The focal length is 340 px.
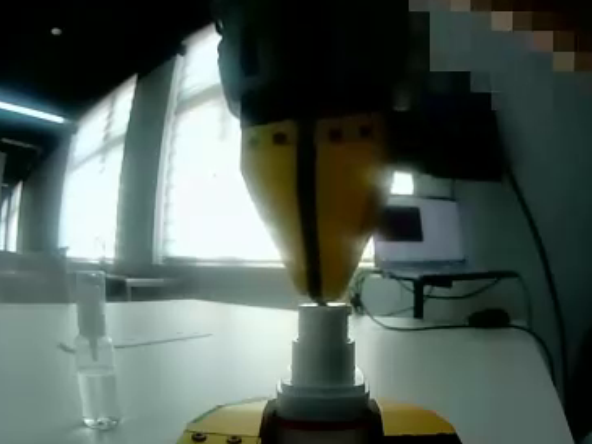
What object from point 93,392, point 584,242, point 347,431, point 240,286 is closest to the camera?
point 347,431

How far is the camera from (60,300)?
968 mm

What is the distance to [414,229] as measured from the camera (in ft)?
3.509

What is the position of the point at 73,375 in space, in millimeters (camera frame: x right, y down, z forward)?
(-256, 169, 307)

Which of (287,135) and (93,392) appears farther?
(93,392)

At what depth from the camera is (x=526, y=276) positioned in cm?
88.2

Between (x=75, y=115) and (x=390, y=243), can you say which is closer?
(x=390, y=243)

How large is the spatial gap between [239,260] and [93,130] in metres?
2.577

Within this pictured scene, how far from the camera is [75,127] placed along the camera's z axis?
11.346ft

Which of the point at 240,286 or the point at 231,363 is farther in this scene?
the point at 240,286

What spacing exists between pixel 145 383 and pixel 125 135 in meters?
2.905

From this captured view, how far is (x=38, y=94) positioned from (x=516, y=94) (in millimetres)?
3990

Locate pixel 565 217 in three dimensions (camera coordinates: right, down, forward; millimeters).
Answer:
(812, -35, 810)

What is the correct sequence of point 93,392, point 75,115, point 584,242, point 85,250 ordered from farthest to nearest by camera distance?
point 75,115
point 85,250
point 584,242
point 93,392

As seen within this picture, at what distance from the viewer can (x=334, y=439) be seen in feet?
0.276

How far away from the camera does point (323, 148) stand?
0.094 meters

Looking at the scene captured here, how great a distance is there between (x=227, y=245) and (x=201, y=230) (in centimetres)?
24.2

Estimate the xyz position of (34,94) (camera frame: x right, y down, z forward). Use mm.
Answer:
(-2723, -1433, 2691)

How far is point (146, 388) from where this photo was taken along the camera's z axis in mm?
307

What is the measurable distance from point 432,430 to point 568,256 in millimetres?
1051

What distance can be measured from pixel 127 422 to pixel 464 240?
1.086 metres

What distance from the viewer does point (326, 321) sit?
9.8 cm

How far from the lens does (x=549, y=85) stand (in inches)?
34.39
